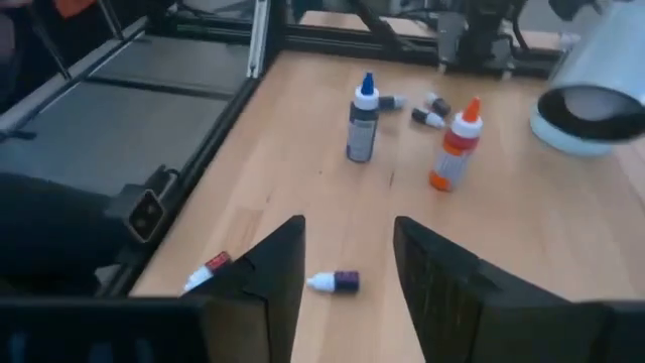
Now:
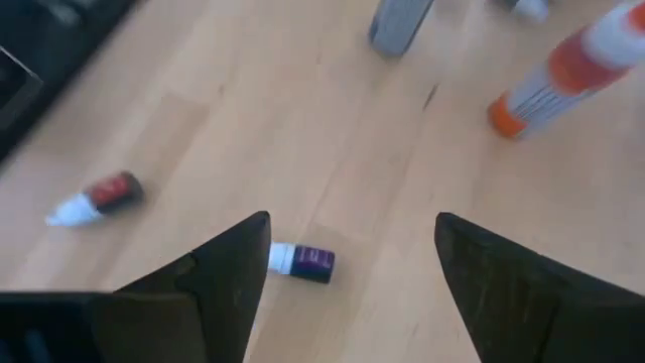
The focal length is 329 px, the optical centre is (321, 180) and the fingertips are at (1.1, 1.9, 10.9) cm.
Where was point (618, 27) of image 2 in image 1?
[462, 121]
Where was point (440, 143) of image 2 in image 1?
[405, 202]
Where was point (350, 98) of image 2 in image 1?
[344, 188]
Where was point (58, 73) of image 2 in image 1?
[174, 206]
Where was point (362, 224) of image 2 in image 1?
[370, 257]
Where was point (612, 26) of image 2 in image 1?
[460, 121]
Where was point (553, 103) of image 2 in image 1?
[455, 164]
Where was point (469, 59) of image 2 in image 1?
[408, 154]
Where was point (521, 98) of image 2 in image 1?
[439, 165]
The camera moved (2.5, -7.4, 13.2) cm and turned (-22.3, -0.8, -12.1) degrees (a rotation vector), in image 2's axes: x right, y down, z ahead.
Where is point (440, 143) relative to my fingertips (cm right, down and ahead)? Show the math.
In image 1: (405, 202)
Lens distortion: small
Without the rotation = (405, 202) rotated by (22.3, 0.8, 12.1) degrees = (421, 90)
Shift in y = 90 - 143 = -53 px
Pixels from centre = 90 - 180 = -90 px
Depth = (focal length * move down - pixels from centre * move ahead) / shift = (329 * (-7.4) - (-90) * 13.2) / (-53) = (-2434.6 - (-1188)) / (-53) = -1246.6 / (-53) = 23.5 cm
Right of the camera = (x - centre x) * depth / focal length = (440 - 321) * 23.5 / 329 = 8.5 cm
Down from the camera = (y - centre y) * depth / focal length = (143 - 180) * 23.5 / 329 = -2.6 cm
Offset = (right, down, depth) - fingertips = (8.5, -2.6, 23.5) - (1.1, 1.9, 10.9) = (7.4, -4.5, 12.6) cm
Between the fingers? no
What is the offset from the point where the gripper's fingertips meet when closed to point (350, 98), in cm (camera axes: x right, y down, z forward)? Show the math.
In image 1: (344, 188)
Lens distortion: small
Without the rotation = (344, 188) rotated by (22.3, 0.8, 12.1) degrees = (362, 61)
Shift in y = 61 - 98 = -37 px
Pixels from centre = 61 - 180 = -119 px
Depth = (focal length * move down - pixels from centre * move ahead) / shift = (329 * (-7.4) - (-119) * 13.2) / (-37) = (-2434.6 - (-1570.8)) / (-37) = -863.8 / (-37) = 23.3 cm
Right of the camera = (x - centre x) * depth / focal length = (350 - 321) * 23.3 / 329 = 2.1 cm
Down from the camera = (y - centre y) * depth / focal length = (98 - 180) * 23.3 / 329 = -5.8 cm
Offset = (right, down, depth) - fingertips = (2.1, -5.8, 23.3) - (1.1, 1.9, 10.9) = (1.0, -7.7, 12.4) cm
Between the fingers? no
